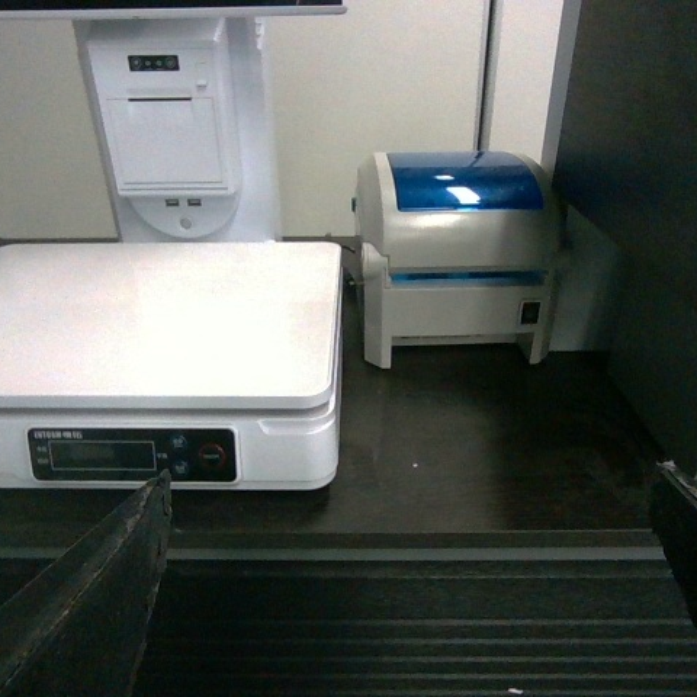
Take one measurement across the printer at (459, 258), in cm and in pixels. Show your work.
Physical size ≈ 16.8 cm
Edge pixels: (362, 261), (558, 255)
Size in the image = √((558 − 362)² + (261 − 255)²) = 196 px
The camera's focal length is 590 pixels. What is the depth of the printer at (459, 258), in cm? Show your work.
Depth = focal length × physical size / size in the image = 590 × 16.8 / 196 = 50.6 cm
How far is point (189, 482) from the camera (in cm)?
37.5
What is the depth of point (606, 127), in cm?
40.4
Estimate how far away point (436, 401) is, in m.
0.51
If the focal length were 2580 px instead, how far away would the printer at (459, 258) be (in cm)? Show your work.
Depth = focal length × physical size / size in the image = 2580 × 16.8 / 196 = 221.1 cm
